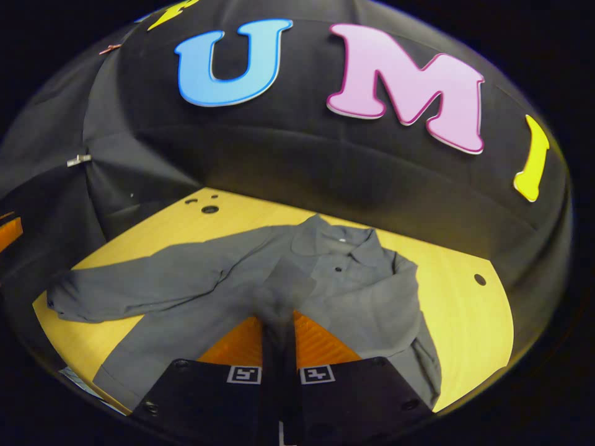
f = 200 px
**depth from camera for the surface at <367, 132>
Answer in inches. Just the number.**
15.0

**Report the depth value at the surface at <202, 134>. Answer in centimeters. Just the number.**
49.0

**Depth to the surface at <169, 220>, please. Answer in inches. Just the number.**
19.7

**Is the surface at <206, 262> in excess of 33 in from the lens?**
no

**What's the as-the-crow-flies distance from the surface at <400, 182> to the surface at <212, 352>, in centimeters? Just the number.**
50.8

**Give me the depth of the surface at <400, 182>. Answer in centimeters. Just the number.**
43.9

